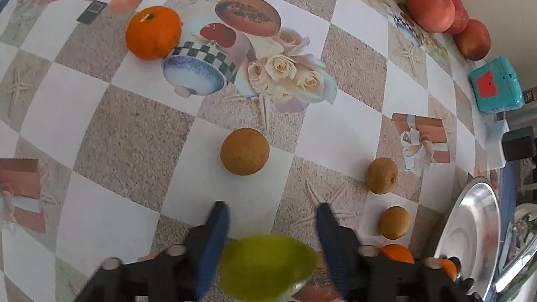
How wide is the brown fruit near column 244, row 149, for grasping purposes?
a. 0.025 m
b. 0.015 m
a
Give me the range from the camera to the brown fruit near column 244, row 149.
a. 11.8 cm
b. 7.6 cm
a
